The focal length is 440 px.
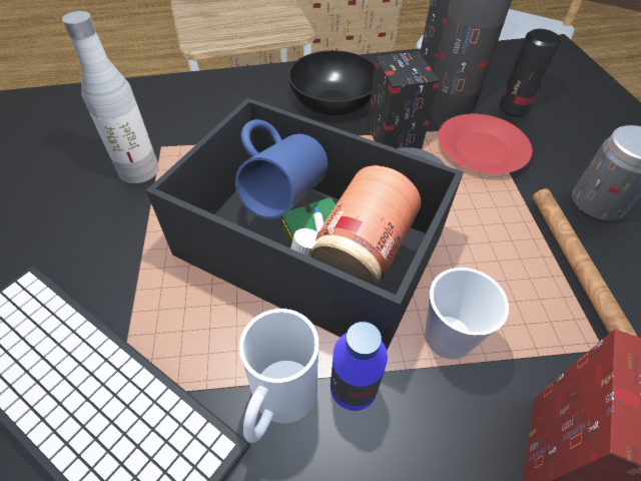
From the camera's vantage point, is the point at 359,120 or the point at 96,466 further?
the point at 359,120

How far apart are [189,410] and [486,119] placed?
634 mm

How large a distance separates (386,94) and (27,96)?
64.3cm

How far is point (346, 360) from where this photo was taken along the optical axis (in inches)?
15.55

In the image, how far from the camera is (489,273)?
572mm

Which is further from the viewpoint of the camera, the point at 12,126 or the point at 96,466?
the point at 12,126

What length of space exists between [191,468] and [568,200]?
0.609m

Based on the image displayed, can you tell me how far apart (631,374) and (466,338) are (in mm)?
139

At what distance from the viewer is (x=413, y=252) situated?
58.7 cm

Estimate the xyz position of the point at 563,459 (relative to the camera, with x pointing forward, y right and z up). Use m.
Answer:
(0.355, 0.195, -0.176)

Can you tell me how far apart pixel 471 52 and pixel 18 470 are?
78.0 centimetres

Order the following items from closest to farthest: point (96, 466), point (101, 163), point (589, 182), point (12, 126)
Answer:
1. point (96, 466)
2. point (589, 182)
3. point (101, 163)
4. point (12, 126)

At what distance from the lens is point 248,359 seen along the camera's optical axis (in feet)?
1.369

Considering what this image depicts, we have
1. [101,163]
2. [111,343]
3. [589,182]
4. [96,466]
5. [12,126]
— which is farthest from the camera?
[12,126]

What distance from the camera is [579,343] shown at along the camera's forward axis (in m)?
0.513

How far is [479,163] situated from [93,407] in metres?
0.611

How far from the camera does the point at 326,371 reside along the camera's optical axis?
0.487 metres

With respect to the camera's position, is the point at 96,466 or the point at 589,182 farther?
the point at 589,182

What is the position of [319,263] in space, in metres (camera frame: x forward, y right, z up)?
(0.430, 0.000, -0.022)

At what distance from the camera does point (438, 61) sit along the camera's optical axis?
742 mm

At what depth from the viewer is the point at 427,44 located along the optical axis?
80.3cm

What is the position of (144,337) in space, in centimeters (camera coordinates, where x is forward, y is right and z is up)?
(50.9, -20.2, -11.1)

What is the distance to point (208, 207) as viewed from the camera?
60.3 centimetres
